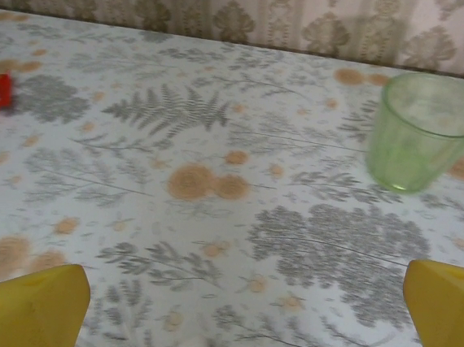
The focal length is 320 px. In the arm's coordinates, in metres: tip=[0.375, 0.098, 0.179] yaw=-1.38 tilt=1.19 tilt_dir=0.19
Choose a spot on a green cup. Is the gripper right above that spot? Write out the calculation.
Green cup: at (431, 117)
Going straight down, the gripper lands: below the picture
Error right in the picture: about 0.172 m
Error up in the picture: about 0.183 m
Picture right, in the arm's axes = (cos(yaw), sin(yaw)) = (cos(-1.38), sin(-1.38)) = (0.190, -0.982)
Picture up, in the arm's axes = (-sin(yaw), cos(yaw)) = (0.982, 0.190)
Move = error right * picture right + error up * picture up = 0.172 * (0.190, -0.982) + 0.183 * (0.982, 0.190) = (0.212, -0.134) m
New position = tip + move = (0.375, 0.098) + (0.212, -0.134) = (0.587, -0.036) m
Length of the move = sqrt(0.212^2 + (-0.134)^2) = 0.251 m
Lined up (within 0.02 m)? 0.251 >= 0.02, so no
